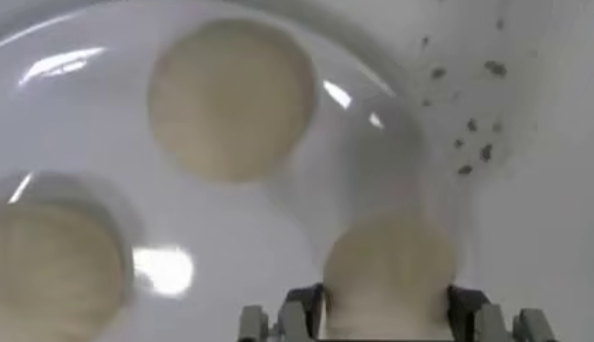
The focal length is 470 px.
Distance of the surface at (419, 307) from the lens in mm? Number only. 214
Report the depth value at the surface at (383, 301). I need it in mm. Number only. 215
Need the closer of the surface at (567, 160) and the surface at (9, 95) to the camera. surface at (9, 95)
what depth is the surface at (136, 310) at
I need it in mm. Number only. 270
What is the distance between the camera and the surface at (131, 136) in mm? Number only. 267
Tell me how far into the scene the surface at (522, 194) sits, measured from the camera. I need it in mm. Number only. 297
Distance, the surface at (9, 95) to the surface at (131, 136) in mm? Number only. 57
